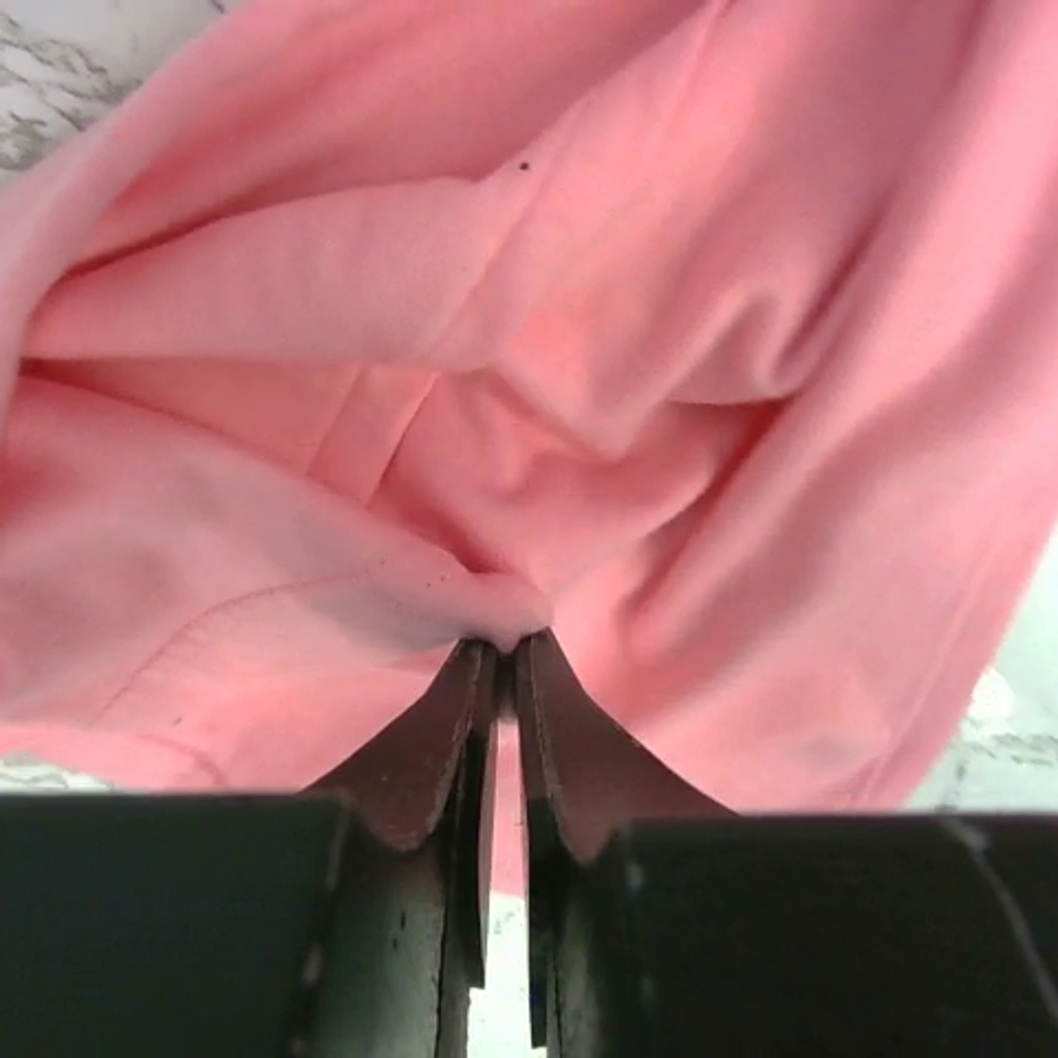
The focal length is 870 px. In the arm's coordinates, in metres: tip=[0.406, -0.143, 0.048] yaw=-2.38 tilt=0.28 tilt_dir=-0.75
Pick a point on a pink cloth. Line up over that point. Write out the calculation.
Pink cloth: at (706, 340)
Going straight down, the gripper lands at: (506, 611)
Offset right in the image ~ 0.031 m
Offset up in the image ~ 0.050 m
Image right, in the arm's axes = (cos(yaw), sin(yaw)) = (cos(-2.38), sin(-2.38)) = (-0.724, -0.690)
Image up, in the arm's axes = (-sin(yaw), cos(yaw)) = (0.690, -0.724)
Move = offset right * image right + offset up * image up = 0.031 * (-0.724, -0.690) + 0.050 * (0.690, -0.724) = (0.012, -0.058) m
New position = tip + move = (0.406, -0.143) + (0.012, -0.058) = (0.418, -0.201) m
Distance to move = sqrt(0.012**2 + (-0.058)**2) = 0.059 m
Lined up to begin with (within 0.02 m)? 0.059 >= 0.02, so no
